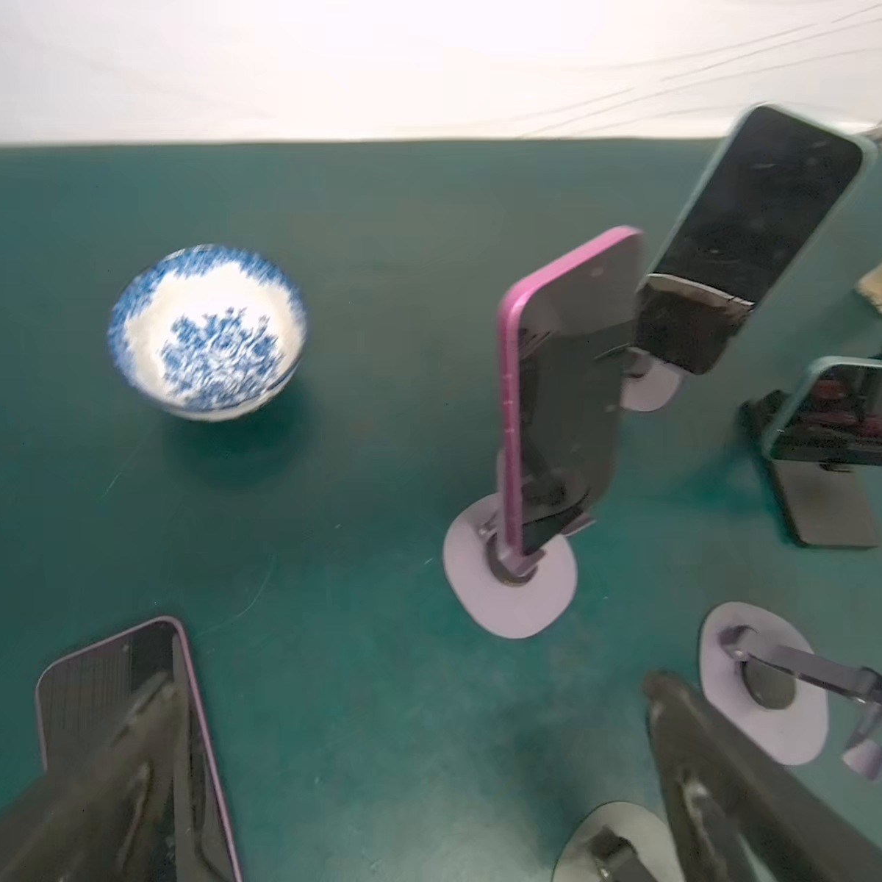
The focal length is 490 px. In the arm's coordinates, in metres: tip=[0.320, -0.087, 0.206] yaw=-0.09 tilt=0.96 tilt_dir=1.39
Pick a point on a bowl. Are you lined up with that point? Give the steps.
Bowl: pixel (206, 335)
Spot straight below the gripper: (356, 708)
Gap right in the image ≈ -0.116 m
Gap up in the image ≈ 0.218 m
Image right, in the arm's axes = (cos(yaw), sin(yaw)) = (cos(-0.09), sin(-0.09)) = (0.996, -0.090)
Image up, in the arm's axes = (-sin(yaw), cos(yaw)) = (0.090, 0.996)
Move = gap right * image right + gap up * image up = -0.116 * (0.996, -0.090) + 0.218 * (0.090, 0.996) = (-0.096, 0.228) m
Goal = tip + move = (0.320, -0.087) + (-0.096, 0.228) = (0.224, 0.141) m
Length of the move = sqrt((-0.096)^2 + 0.228^2) = 0.247 m
Lined up (within 0.02 m)? 0.247 >= 0.02, so no
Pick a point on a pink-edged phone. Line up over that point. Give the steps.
Pink-edged phone: pixel (569, 310)
Spot straight below the gripper: (356, 708)
Gap right in the image ≈ 0.065 m
Gap up in the image ≈ 0.122 m
Image right, in the arm's axes = (cos(yaw), sin(yaw)) = (cos(-0.09), sin(-0.09)) = (0.996, -0.090)
Image up, in the arm's axes = (-sin(yaw), cos(yaw)) = (0.090, 0.996)
Move = gap right * image right + gap up * image up = 0.065 * (0.996, -0.090) + 0.122 * (0.090, 0.996) = (0.076, 0.116) m
Goal = tip + move = (0.320, -0.087) + (0.076, 0.116) = (0.396, 0.029) m
Length of the move = sqrt(0.076^2 + 0.116^2) = 0.139 m
Lined up before moving (within 0.02 m)? 0.139 >= 0.02, so no
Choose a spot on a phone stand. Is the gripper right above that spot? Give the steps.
Phone stand: pixel (824, 500)
Spot straight below the gripper: (356, 708)
Gap right in the image ≈ 0.339 m
Gap up in the image ≈ 0.124 m
Image right, in the arm's axes = (cos(yaw), sin(yaw)) = (cos(-0.09), sin(-0.09)) = (0.996, -0.090)
Image up, in the arm's axes = (-sin(yaw), cos(yaw)) = (0.090, 0.996)
Move = gap right * image right + gap up * image up = 0.339 * (0.996, -0.090) + 0.124 * (0.090, 0.996) = (0.349, 0.093) m
Goal = tip + move = (0.320, -0.087) + (0.349, 0.093) = (0.669, 0.006) m
Length of the move = sqrt(0.349^2 + 0.093^2) = 0.361 m
Lined up (within 0.02 m)? 0.361 >= 0.02, so no
